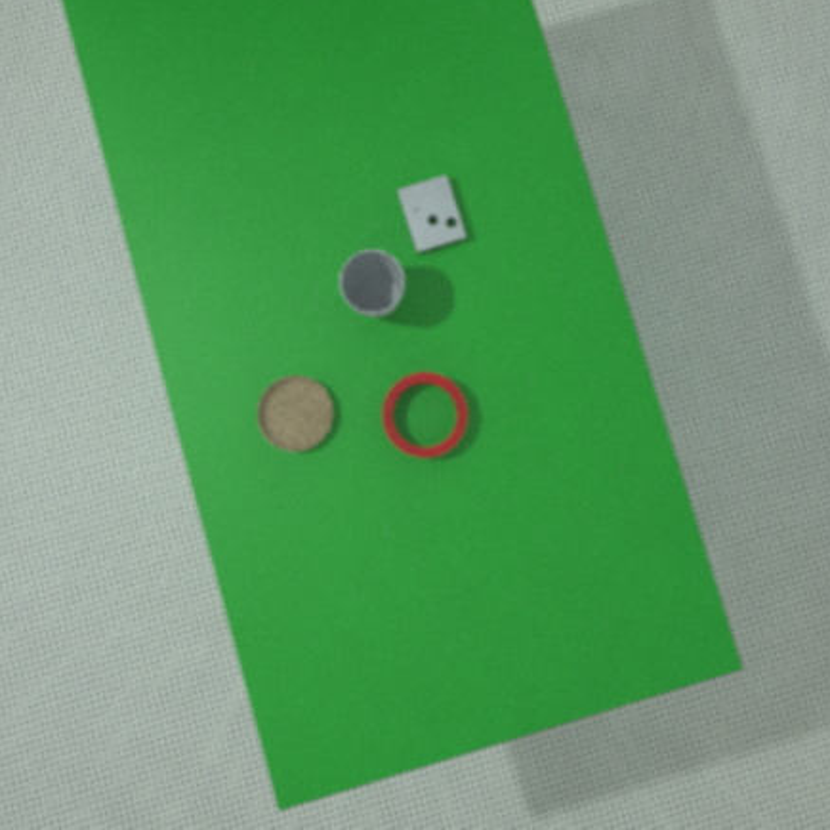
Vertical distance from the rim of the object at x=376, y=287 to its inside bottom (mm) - 78mm
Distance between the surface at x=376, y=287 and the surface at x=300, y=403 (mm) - 166mm
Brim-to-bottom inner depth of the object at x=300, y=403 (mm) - 10mm
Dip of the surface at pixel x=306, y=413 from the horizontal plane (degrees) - 0 deg
